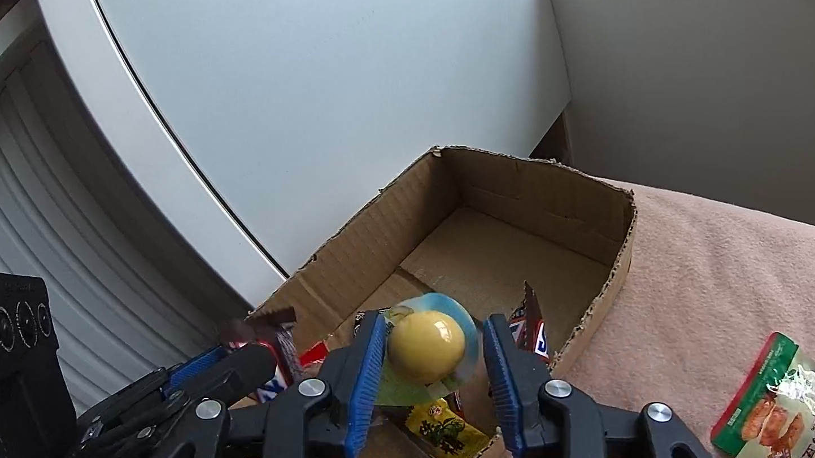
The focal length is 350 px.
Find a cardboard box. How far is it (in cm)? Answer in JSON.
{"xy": [467, 225], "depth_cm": 28.1}
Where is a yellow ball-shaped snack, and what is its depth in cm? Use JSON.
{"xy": [427, 344], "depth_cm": 10.9}
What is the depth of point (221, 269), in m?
0.23
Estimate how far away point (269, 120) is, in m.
0.24
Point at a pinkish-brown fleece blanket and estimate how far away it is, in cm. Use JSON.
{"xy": [718, 275], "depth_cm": 16.8}
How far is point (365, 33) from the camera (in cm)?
28.4
